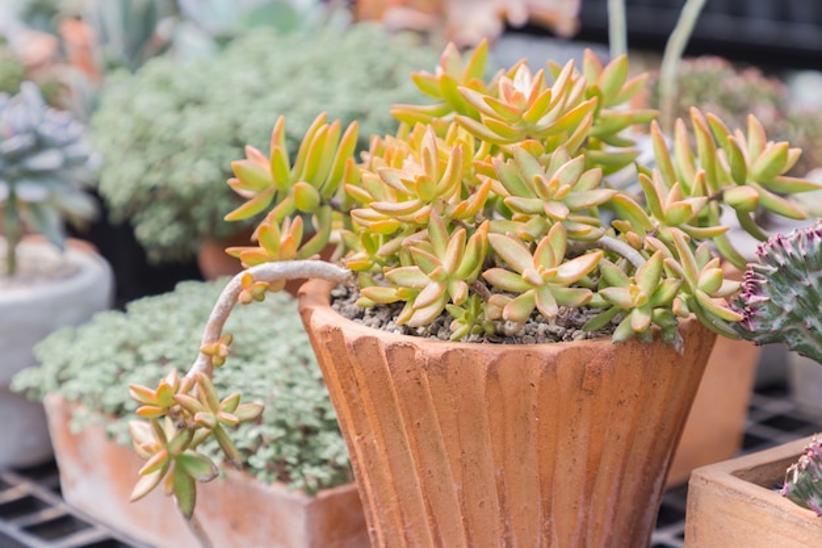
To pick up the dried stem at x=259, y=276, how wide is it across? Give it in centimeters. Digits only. 0.6
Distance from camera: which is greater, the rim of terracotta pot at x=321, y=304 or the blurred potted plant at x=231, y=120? blurred potted plant
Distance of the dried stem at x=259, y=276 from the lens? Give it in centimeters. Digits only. 62.5
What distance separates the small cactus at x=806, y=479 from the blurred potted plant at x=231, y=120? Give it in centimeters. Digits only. 42.8
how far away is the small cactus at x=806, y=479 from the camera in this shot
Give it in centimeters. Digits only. 57.3
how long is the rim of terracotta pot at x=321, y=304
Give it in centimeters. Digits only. 14.8
